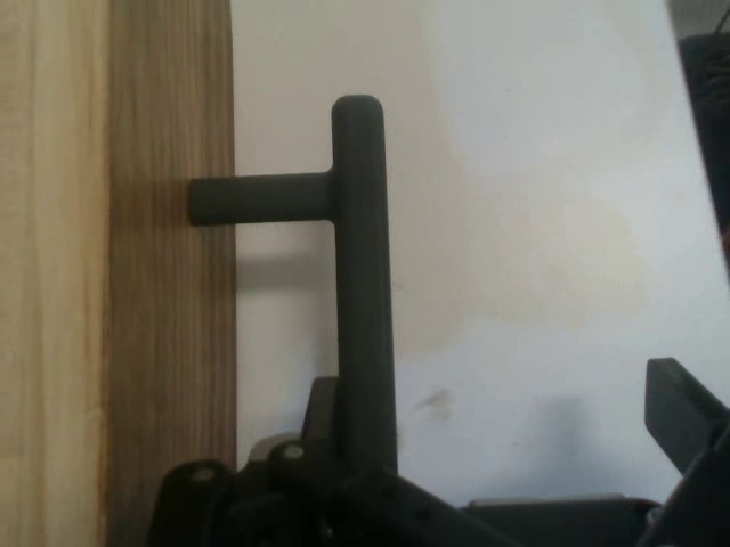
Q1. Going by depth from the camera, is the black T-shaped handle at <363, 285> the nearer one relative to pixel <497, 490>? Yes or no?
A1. yes

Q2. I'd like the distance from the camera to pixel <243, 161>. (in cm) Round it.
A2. around 27 cm

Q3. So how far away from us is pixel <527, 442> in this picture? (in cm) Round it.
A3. around 25 cm

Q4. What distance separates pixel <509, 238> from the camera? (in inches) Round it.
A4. around 10 in

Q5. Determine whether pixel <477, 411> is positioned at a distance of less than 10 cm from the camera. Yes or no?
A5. no

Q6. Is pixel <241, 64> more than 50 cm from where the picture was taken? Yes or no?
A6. no

